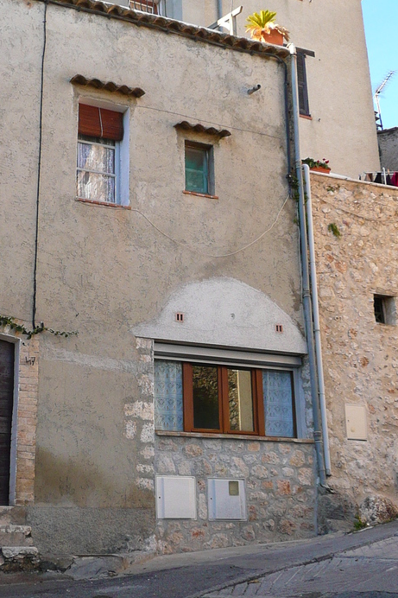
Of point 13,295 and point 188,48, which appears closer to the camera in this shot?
point 13,295

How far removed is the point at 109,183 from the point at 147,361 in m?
2.57

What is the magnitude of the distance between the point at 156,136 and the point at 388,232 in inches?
162

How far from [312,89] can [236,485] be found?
933cm

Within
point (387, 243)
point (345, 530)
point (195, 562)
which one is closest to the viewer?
point (195, 562)

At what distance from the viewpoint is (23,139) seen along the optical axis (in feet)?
34.4

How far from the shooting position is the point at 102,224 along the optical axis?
1073cm

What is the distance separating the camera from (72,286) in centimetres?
1029

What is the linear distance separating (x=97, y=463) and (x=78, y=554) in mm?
1075

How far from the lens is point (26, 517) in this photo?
9.19 metres

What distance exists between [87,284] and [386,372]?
4.81m

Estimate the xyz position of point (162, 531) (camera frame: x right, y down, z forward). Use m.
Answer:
(-0.45, 2.86, 10.13)

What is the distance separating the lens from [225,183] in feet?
39.4

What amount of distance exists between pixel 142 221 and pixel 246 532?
4.29m

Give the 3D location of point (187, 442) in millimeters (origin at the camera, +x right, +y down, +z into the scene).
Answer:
(-148, 1845, 10629)

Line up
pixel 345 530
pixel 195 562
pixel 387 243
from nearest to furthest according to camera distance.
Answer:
pixel 195 562 < pixel 345 530 < pixel 387 243

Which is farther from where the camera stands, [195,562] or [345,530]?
[345,530]

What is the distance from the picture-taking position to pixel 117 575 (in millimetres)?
8966

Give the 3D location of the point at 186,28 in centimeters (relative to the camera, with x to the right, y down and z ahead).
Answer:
(-19, -400, 1213)

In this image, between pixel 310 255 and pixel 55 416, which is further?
pixel 310 255

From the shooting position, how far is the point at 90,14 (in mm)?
11464

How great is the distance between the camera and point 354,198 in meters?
13.0

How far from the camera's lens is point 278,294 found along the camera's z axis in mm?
11893
